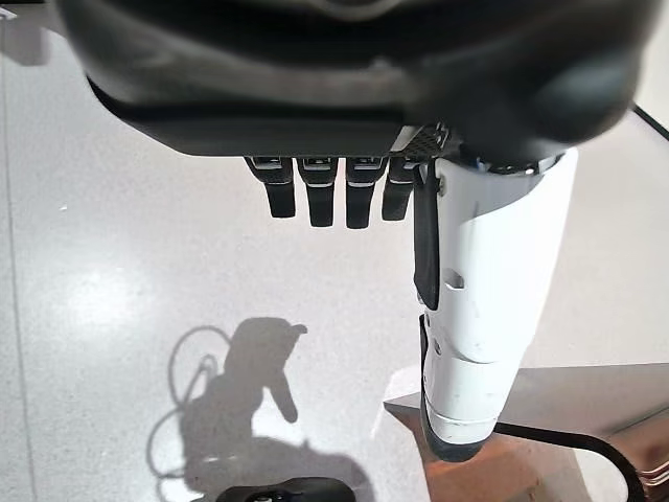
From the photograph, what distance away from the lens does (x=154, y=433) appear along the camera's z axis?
1.476 ft

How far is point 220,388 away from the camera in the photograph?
494mm

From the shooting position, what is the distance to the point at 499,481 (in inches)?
20.23

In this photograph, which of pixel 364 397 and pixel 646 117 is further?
pixel 646 117

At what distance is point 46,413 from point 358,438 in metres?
0.42

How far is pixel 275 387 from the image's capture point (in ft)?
1.68

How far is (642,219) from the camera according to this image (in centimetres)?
94.5

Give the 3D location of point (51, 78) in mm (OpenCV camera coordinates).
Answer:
(-623, -358, 723)

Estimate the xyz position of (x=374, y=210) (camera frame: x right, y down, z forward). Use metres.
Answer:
(0.069, -0.078, 0.741)

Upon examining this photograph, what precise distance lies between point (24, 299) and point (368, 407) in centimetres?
53.8

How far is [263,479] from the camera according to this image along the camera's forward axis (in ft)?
1.48

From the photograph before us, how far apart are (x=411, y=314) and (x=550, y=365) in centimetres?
29.5

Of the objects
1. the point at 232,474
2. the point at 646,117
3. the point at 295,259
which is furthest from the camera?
the point at 646,117

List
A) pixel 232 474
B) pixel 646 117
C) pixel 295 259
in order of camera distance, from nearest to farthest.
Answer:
pixel 232 474
pixel 295 259
pixel 646 117

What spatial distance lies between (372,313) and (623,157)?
1037 mm

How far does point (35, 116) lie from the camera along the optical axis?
2.176ft

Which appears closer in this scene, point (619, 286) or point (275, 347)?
point (275, 347)

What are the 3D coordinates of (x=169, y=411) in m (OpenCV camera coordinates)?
(-0.238, 0.227, 0.466)

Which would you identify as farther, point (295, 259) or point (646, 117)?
point (646, 117)

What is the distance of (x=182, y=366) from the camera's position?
0.50m

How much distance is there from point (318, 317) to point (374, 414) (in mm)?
176

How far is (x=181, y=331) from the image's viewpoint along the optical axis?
0.52 meters

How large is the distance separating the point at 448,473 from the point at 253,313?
0.39 meters
